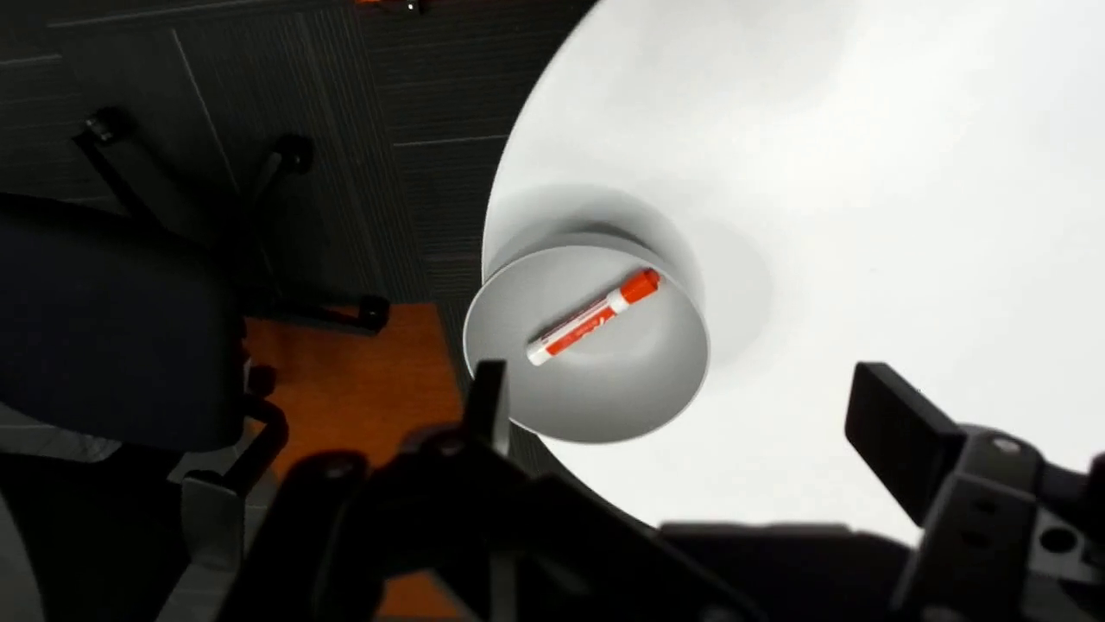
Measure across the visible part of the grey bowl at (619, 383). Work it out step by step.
True span ≈ 16.2 cm
Edges: (514, 260), (663, 424)
Apparent span = sqrt((663 - 514)^2 + (424 - 260)^2) = 222 px
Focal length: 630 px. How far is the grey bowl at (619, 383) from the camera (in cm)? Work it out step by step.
Distance from the camera = focal length * true span / apparent span = 630 * 16.2 / 222 = 46.0 cm
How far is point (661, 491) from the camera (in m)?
0.60
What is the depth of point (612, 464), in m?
0.59
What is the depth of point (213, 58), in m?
1.17
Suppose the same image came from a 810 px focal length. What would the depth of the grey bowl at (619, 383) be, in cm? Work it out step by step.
Distance from the camera = focal length * true span / apparent span = 810 * 16.2 / 222 = 59.1 cm
